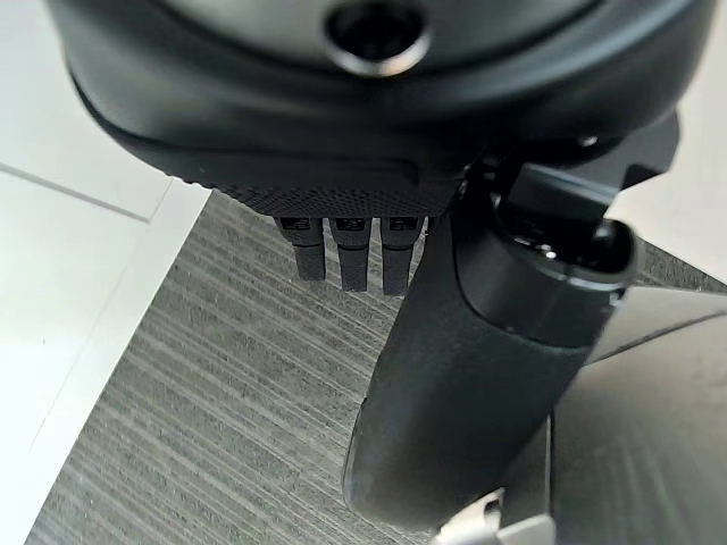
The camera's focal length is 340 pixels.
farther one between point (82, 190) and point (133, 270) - point (133, 270)
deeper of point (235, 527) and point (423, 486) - point (235, 527)
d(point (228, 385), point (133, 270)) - 246 millimeters
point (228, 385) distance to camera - 609 millimeters
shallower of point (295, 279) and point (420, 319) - point (420, 319)
